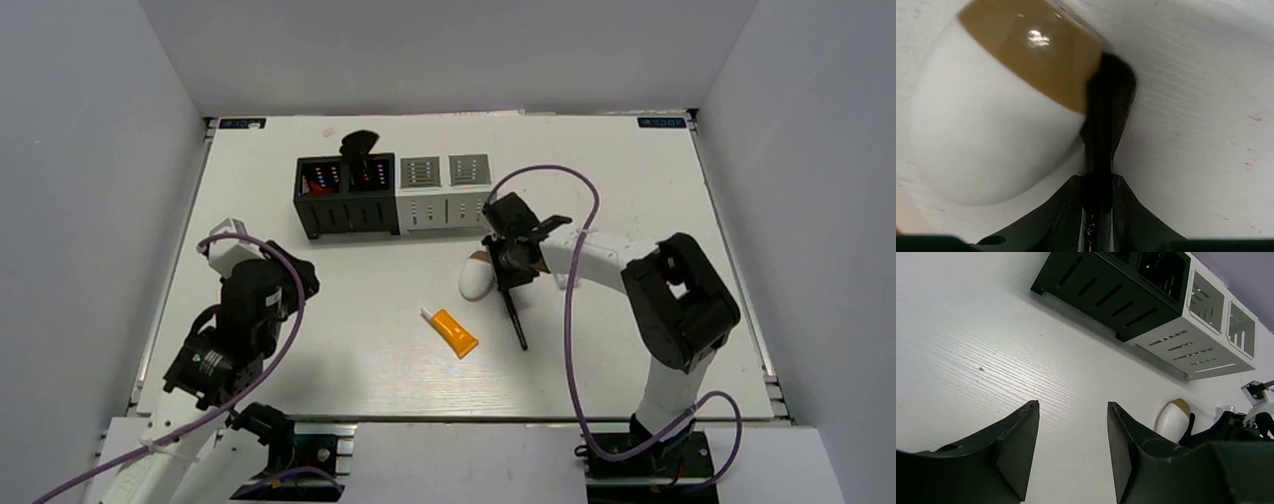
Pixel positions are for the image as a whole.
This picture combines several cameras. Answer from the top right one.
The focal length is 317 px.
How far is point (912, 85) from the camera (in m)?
0.134
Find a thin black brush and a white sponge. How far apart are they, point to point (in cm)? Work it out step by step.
Thin black brush: pixel (1098, 124), depth ~ 12.4 cm
White sponge: pixel (989, 136), depth ~ 11.7 cm
Difference across the image ~ 4.1 cm
Depth difference = 12.4 - 11.7 = 0.7 cm
Straight-line distance = sqrt(difference across the image**2 + depth difference**2) = sqrt(4.1**2 + 0.7**2) = 4.2 cm
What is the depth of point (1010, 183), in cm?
12.9
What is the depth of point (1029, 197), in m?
0.156
